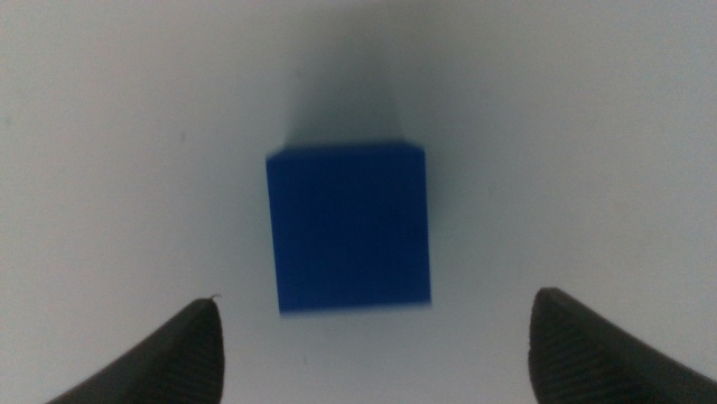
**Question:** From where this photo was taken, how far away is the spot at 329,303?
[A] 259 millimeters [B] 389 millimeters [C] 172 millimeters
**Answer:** C

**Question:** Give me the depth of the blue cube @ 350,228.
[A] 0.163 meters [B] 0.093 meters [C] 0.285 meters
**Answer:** A

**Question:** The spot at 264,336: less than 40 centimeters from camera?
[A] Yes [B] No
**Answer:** A

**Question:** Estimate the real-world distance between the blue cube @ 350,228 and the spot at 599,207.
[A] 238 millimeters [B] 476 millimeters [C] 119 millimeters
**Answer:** C

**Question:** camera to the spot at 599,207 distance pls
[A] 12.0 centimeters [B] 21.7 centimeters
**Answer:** B

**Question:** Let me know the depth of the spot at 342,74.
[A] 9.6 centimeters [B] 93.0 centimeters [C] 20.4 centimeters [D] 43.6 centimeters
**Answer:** C

